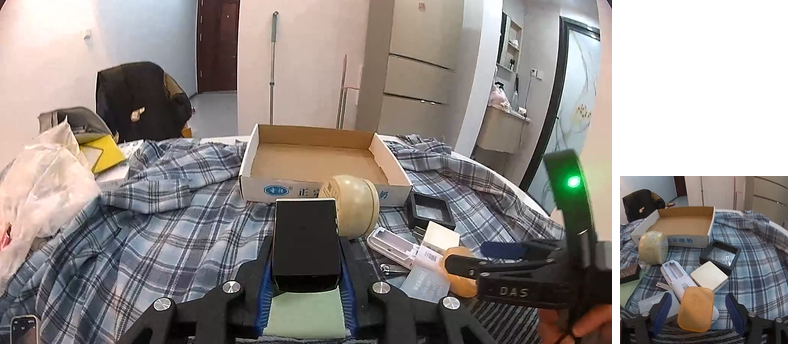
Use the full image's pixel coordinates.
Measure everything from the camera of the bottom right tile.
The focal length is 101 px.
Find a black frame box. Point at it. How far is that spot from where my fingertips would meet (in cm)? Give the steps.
Where the fingertips would meet: at (698, 295), depth ≈ 12.9 cm
Black frame box: at (721, 255), depth ≈ 22.1 cm
Ahead = object depth - fingertip depth = 22.1 - 12.9 = 9.2 cm
Right of the fingertips ≈ 5.2 cm
Down from the fingertips ≈ -6.5 cm
Straight-line distance = sqrt(ahead^2 + right^2 + down^2) = sqrt(9.2^2 + 5.2^2 + (-6.5)^2) = 12.4 cm
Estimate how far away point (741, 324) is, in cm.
6.5
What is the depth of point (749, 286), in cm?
16.8
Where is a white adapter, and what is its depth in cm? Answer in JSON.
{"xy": [708, 276], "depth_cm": 16.6}
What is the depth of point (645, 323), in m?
0.06
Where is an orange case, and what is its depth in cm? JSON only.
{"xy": [696, 309], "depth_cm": 11.7}
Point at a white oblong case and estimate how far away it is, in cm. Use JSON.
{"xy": [676, 276], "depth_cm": 18.0}
